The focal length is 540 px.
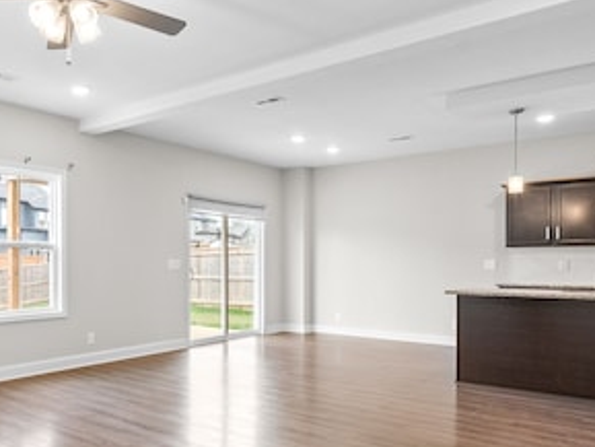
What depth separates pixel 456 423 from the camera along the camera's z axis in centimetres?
432

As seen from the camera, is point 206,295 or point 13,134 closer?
point 13,134

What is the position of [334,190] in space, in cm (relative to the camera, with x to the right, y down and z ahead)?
(51, -52, 947)

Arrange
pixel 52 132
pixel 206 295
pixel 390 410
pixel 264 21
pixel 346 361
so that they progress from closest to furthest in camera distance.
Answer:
pixel 264 21 < pixel 390 410 < pixel 52 132 < pixel 346 361 < pixel 206 295

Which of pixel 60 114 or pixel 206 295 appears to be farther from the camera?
pixel 206 295

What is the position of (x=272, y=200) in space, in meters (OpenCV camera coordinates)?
(-0.50, -0.36, 9.42)

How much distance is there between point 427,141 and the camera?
7.81 meters

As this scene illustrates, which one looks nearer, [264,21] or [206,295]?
[264,21]

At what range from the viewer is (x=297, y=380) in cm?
558

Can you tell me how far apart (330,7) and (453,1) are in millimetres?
735

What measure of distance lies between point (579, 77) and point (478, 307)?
7.17ft

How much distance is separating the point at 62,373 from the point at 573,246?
20.9 ft

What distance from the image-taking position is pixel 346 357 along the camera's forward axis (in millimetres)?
7040

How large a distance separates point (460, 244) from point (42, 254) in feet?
18.9

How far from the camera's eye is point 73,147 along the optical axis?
5.82 metres

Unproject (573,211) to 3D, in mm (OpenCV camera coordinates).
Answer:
(3233, -109, 7588)

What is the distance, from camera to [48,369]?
535 cm

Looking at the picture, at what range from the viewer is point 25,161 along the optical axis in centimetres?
528

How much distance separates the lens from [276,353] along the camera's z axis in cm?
722

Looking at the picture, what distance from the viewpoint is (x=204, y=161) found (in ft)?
25.8

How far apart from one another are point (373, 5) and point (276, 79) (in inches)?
42.7

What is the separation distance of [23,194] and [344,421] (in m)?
3.95

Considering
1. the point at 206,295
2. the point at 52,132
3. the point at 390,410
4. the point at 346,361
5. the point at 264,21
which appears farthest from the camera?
the point at 206,295
